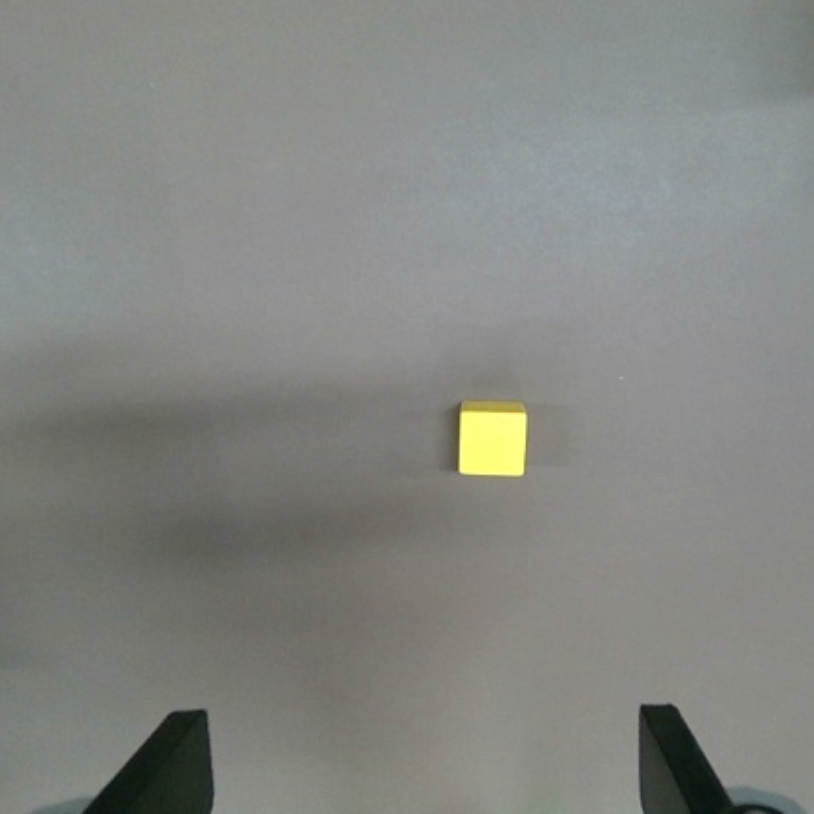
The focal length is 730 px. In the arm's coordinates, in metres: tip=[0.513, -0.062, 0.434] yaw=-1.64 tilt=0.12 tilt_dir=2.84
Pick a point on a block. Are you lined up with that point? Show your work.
Block: at (492, 439)
Spot straight below the gripper: (468, 415)
Error right in the picture ≈ 0.018 m
Error up in the picture ≈ -0.019 m
Picture right, in the arm's axes = (cos(yaw), sin(yaw)) = (cos(-1.64), sin(-1.64)) = (-0.069, -0.998)
Picture up, in the arm's axes = (-sin(yaw), cos(yaw)) = (0.998, -0.069)
Move = error right × picture right + error up × picture up = 0.018 × (-0.069, -0.998) + (-0.019) × (0.998, -0.069) = (-0.020, -0.017) m
New position = tip + move = (0.513, -0.062) + (-0.020, -0.017) = (0.493, -0.079) m
Distance to move = √((-0.020)² + (-0.017)²) = 0.026 m
Lined up (within 0.02 m)? 0.026 ≥ 0.02, so no
